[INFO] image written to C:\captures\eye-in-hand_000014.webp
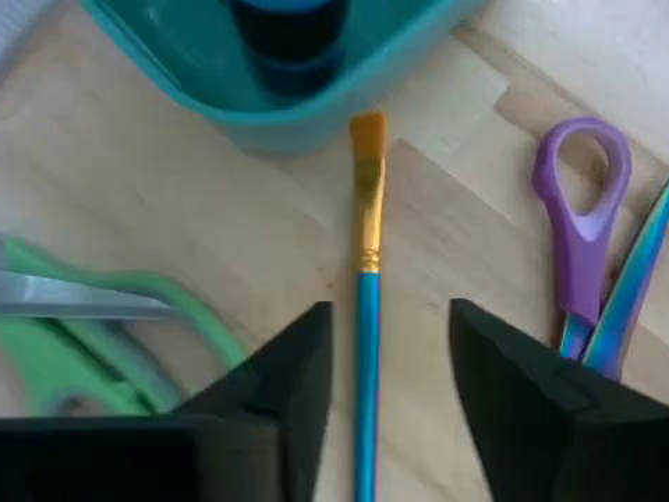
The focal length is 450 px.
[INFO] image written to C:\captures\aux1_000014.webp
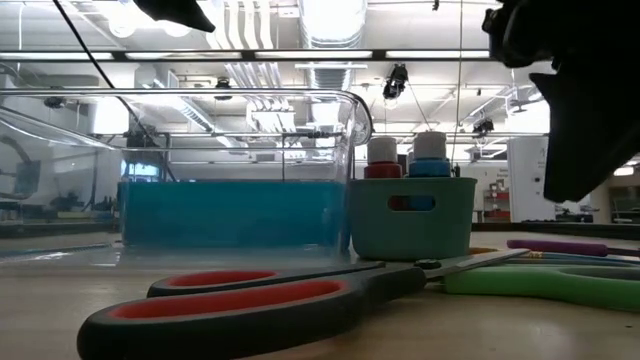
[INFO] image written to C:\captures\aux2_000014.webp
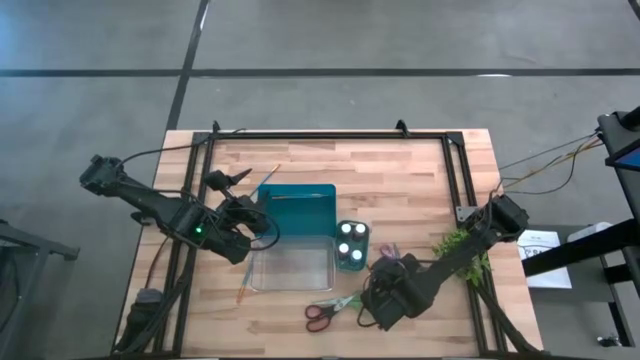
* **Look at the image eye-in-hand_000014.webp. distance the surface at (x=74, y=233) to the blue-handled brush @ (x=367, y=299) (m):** 0.104
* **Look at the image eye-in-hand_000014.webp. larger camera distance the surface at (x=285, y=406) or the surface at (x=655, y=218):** surface at (x=655, y=218)
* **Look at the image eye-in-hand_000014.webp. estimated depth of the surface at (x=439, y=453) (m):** 0.158
